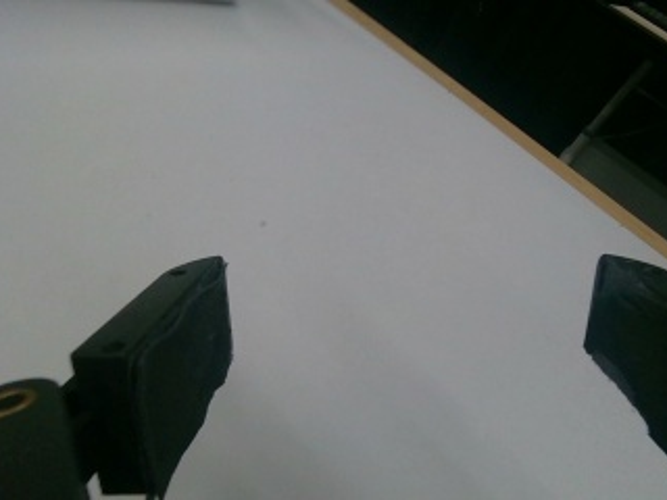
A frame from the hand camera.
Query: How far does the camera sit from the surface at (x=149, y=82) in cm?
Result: 26.7 centimetres.
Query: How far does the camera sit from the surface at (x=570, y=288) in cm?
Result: 27.2 centimetres.
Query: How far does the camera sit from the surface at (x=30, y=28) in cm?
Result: 26.2 centimetres.
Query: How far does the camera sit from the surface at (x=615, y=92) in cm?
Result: 139.0 centimetres.
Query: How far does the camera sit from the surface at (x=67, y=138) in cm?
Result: 21.4 centimetres.
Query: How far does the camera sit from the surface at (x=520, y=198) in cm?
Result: 33.0 centimetres.
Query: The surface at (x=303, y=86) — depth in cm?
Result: 33.1 centimetres.
